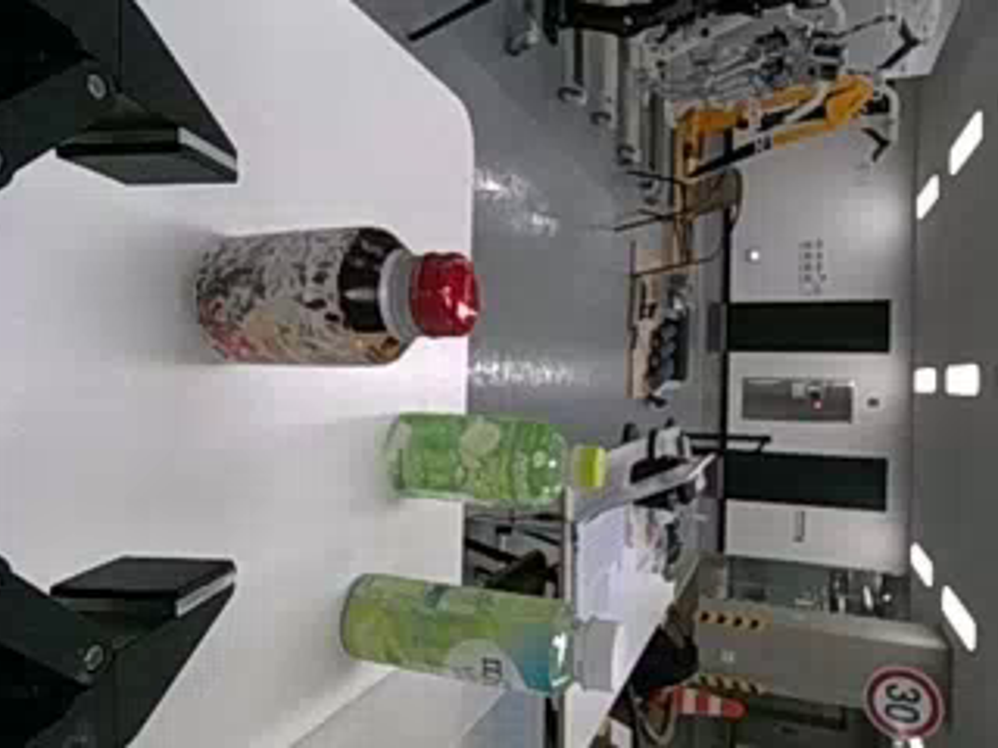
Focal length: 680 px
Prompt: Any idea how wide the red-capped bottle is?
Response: ~2.3 inches.

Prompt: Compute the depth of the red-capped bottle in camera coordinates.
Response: ~11.3 inches.

